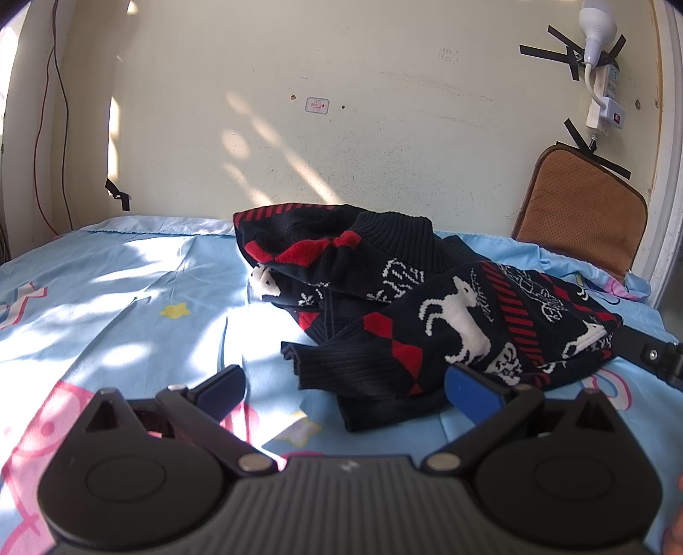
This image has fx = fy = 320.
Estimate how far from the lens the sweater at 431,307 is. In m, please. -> It's 0.207 m away.
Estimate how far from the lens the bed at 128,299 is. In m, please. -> It's 0.239 m away.
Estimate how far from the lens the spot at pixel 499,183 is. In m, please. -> It's 0.460 m away.
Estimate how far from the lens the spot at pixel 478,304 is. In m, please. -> It's 0.219 m away.
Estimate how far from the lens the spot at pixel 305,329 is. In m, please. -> It's 0.245 m away.
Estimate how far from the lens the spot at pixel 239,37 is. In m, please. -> It's 0.350 m away.
